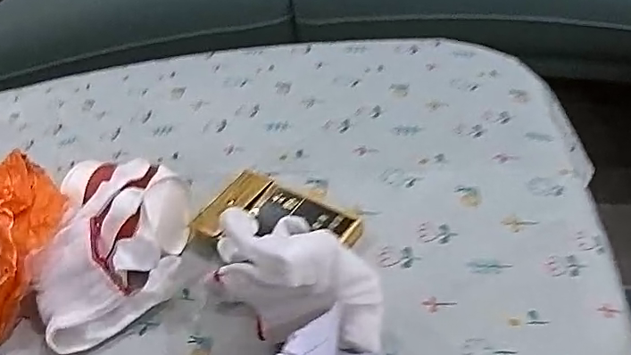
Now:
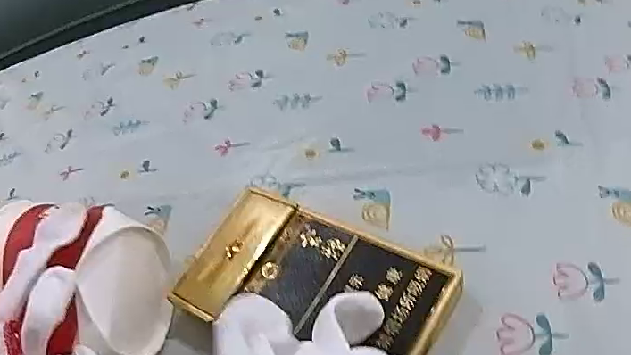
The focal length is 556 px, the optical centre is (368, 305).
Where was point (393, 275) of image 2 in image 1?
[322, 217]
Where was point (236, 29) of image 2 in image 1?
[241, 76]
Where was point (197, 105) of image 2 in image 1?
[213, 123]
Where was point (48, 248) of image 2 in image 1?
[124, 180]
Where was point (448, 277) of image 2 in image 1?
[353, 221]
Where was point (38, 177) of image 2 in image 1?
[95, 155]
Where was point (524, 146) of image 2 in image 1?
[414, 161]
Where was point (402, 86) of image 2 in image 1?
[347, 123]
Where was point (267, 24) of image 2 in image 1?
[263, 75]
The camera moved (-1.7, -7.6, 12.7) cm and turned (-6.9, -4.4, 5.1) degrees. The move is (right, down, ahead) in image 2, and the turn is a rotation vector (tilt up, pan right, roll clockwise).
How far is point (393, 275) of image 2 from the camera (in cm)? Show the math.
Match in image 1: (322, 217)
Lens distortion: small
Without the rotation = (322, 217) rotated by (6.9, 4.4, -5.1) degrees = (353, 150)
Shift in y = 150 - 275 = -125 px
Pixels from centre = 150 - 305 = -155 px
Depth = (focal length * move down - pixels from centre * move ahead) / shift = (556 * (-7.6) - (-155) * 12.7) / (-125) = (-4225.6 - (-1968.5)) / (-125) = -2257.1 / (-125) = 18.1 cm
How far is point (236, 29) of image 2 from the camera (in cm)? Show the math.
Match in image 1: (241, 76)
Lens distortion: too large to triangulate
Depth by eye ~ 29.7 cm
